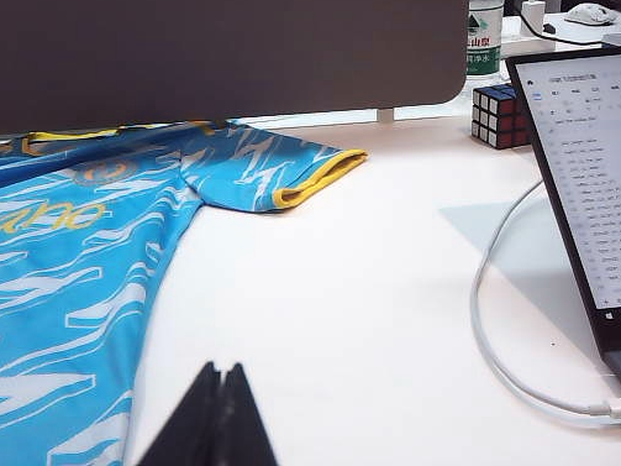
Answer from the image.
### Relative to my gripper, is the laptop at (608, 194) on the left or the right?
right

